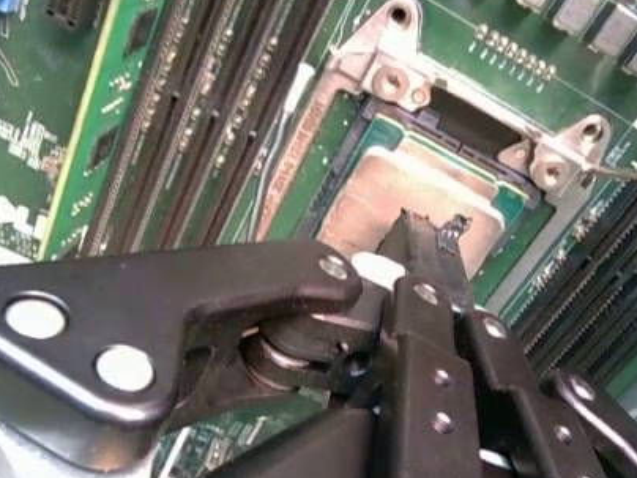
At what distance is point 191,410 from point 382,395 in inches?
1.21

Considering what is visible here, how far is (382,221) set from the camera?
0.161 meters

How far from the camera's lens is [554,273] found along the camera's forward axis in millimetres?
172

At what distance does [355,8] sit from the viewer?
0.147 m

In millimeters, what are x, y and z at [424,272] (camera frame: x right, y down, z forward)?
(23, 7, 131)

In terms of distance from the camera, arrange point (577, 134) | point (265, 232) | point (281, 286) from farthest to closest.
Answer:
point (265, 232)
point (577, 134)
point (281, 286)

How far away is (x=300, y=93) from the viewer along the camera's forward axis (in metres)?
0.157

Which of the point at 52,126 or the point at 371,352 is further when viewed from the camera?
the point at 52,126

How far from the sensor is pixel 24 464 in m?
0.066

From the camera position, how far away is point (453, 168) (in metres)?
0.155

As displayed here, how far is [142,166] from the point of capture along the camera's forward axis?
167mm

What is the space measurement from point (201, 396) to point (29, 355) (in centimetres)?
3.8

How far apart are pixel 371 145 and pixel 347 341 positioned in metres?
0.064

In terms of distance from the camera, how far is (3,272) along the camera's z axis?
0.074 metres

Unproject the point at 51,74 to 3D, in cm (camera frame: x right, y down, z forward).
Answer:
(-6.6, -4.0, 16.3)

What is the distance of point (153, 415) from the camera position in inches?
2.61

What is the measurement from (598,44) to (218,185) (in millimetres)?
99

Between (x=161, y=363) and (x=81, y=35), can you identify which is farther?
(x=81, y=35)

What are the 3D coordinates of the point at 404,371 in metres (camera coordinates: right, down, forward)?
(0.012, 0.019, 0.086)

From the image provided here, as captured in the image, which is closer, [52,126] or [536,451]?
[536,451]

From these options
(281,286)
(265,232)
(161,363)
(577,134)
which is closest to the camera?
(161,363)

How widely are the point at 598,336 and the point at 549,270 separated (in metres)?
0.027

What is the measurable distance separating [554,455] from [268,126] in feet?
0.352
